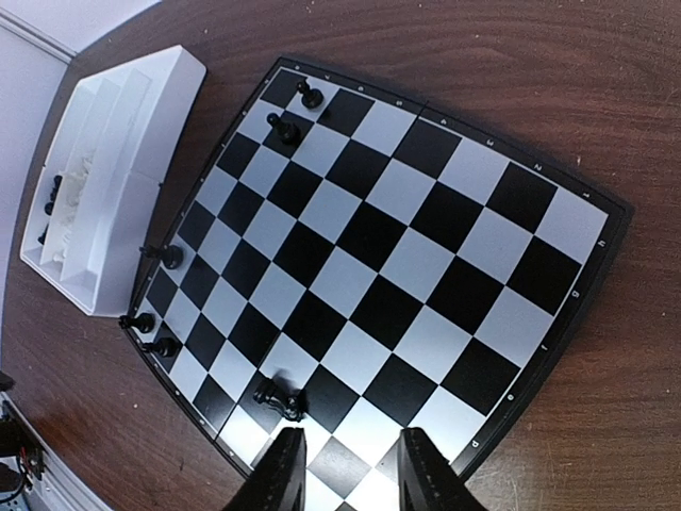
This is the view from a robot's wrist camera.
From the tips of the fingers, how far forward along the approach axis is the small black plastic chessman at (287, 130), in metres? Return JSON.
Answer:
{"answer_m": 0.19}
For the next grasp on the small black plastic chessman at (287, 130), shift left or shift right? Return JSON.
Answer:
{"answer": "left"}
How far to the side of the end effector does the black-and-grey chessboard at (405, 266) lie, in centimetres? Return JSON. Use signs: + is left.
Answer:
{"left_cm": -3}
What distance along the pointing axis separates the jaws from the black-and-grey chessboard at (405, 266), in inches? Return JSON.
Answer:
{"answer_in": 5}
